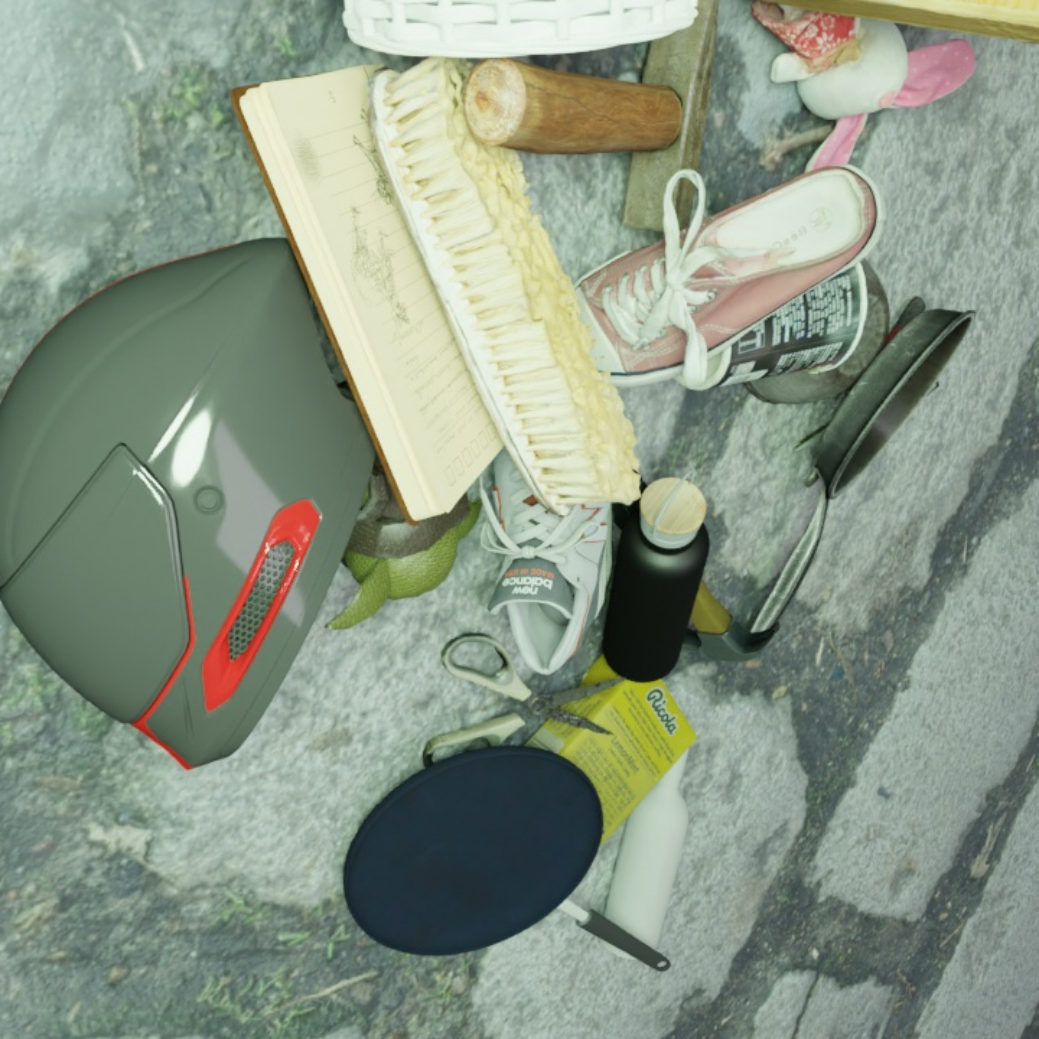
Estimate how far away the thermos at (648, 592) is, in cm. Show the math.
Opposite edges: (667, 478), (646, 682)
True size across the view ≈ 14.5 cm
Size in the image = √((667 - 646)² + (682 - 478)²) = 205 px
Focal length ≈ 1320 px
Depth = focal length · true size / size in the image = 1320 · 14.5 / 205 = 93.4 cm
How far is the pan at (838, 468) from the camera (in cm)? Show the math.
Opposite edges: (955, 311), (748, 627)
True size across the view ≈ 31.8 cm
Size in the image = √((955 - 748)² + (627 - 311)²) = 378 px
Depth = focal length · true size / size in the image = 1320 · 31.8 / 378 = 111.0 cm
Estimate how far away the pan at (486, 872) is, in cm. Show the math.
Opposite edges: (362, 930), (654, 948)
True size across the view ≈ 22.6 cm
Size in the image = √((654 - 362)² + (948 - 930)²) = 293 px
Depth = focal length · true size / size in the image = 1320 · 22.6 / 293 = 101.8 cm
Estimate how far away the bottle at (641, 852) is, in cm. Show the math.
Opposite edges: (682, 755), (637, 938)
True size across the view ≈ 16.4 cm
Size in the image = √((682 - 637)² + (938 - 755)²) = 188 px
Depth = focal length · true size / size in the image = 1320 · 16.4 / 188 = 115.1 cm
